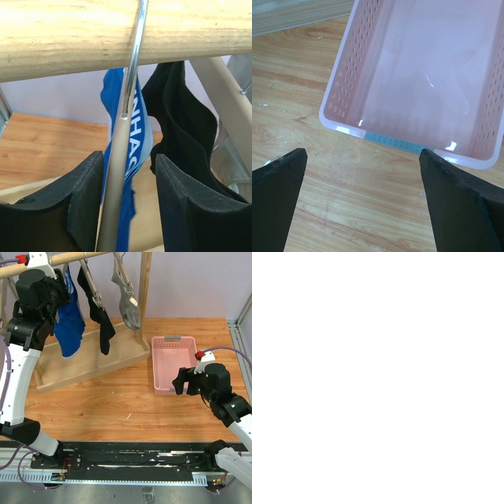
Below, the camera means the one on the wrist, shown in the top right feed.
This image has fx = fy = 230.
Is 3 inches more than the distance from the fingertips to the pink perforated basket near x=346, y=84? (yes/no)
No
